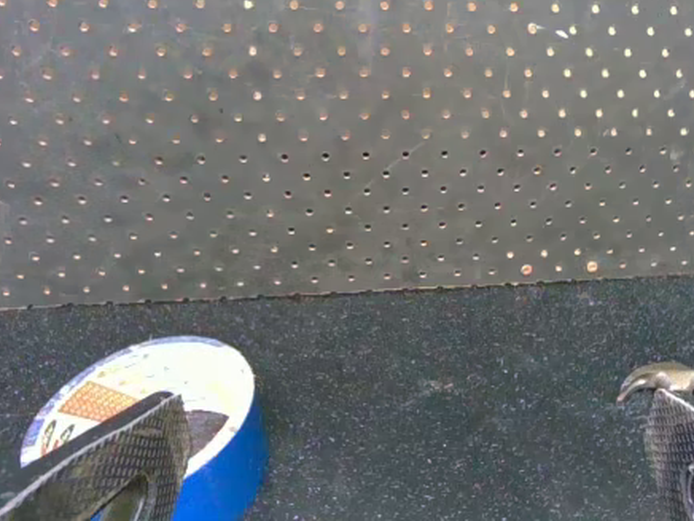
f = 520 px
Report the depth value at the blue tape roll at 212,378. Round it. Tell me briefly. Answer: The z-distance from the camera to the blue tape roll at 212,378 is 0.27m.
